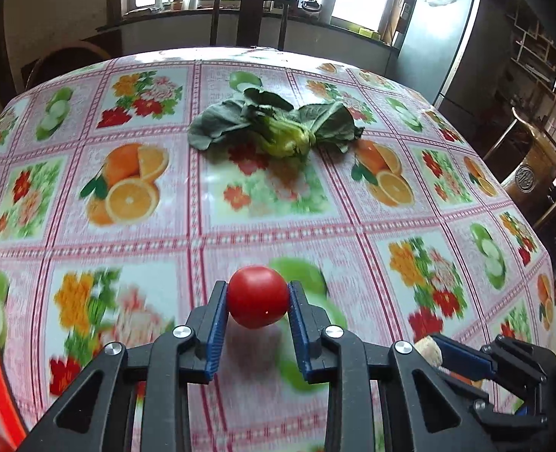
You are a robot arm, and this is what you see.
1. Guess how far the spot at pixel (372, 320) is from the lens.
5.5 inches.
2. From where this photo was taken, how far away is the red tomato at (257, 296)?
4.1 inches.
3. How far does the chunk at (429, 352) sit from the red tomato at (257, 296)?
4.3 inches.
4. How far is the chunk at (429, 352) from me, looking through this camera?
4.0 inches.
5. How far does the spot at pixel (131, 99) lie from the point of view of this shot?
7.7 inches.
